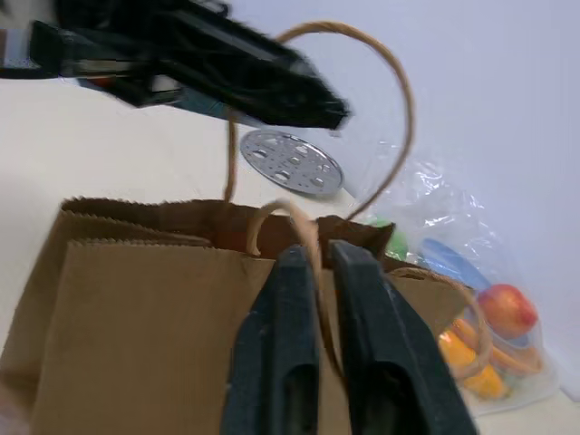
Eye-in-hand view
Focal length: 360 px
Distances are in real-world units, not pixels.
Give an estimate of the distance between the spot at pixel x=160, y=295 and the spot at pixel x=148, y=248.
~2.0 centimeters

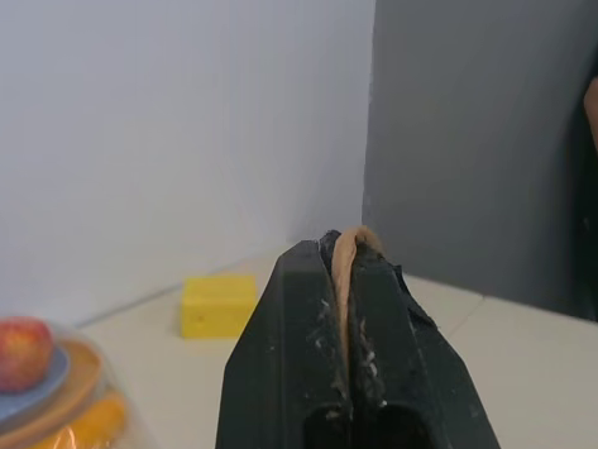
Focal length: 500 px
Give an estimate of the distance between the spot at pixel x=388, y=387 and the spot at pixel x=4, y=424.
~44.2 centimeters

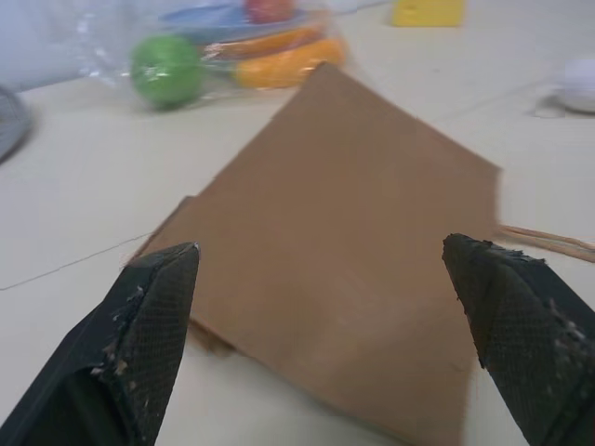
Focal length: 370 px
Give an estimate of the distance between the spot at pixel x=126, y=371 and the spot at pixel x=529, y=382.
~7.2 centimeters

